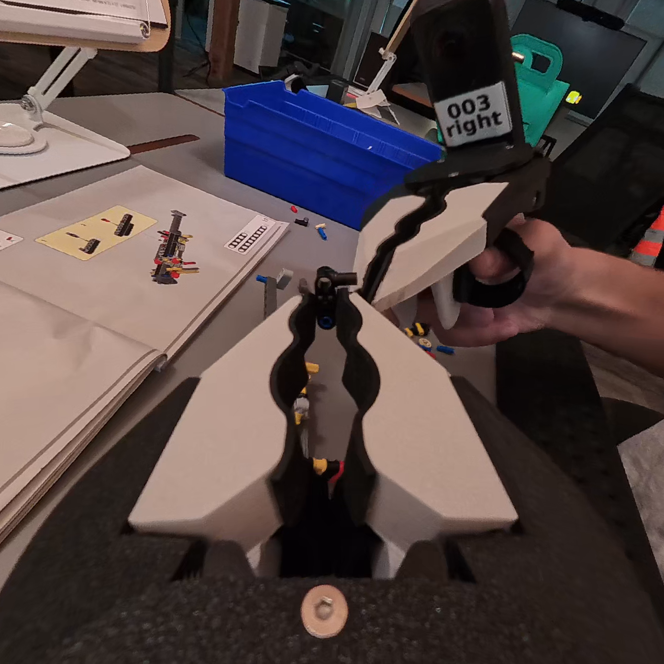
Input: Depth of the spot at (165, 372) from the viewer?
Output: 257 mm
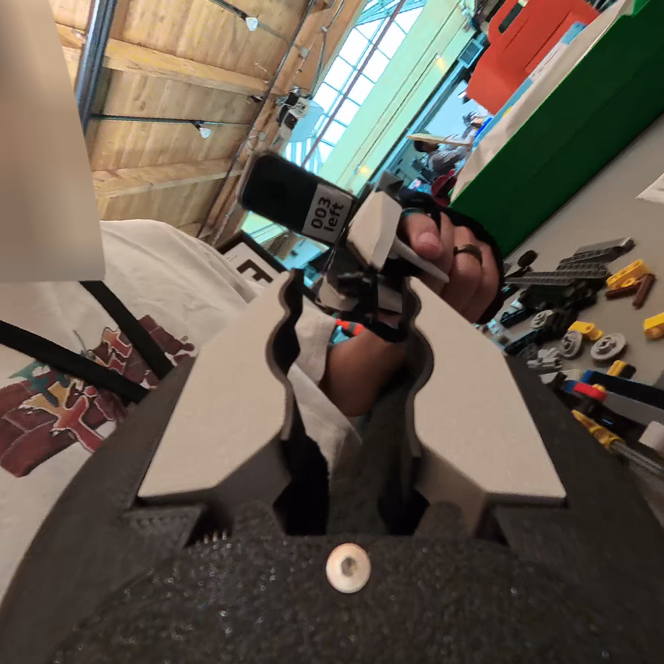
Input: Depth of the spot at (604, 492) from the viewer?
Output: 61 mm
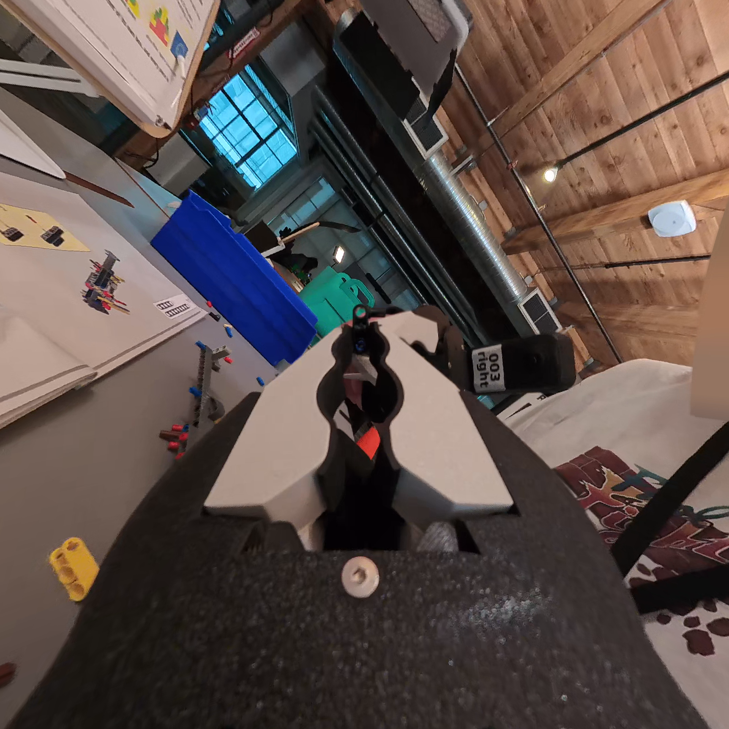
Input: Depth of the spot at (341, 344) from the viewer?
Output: 121 mm
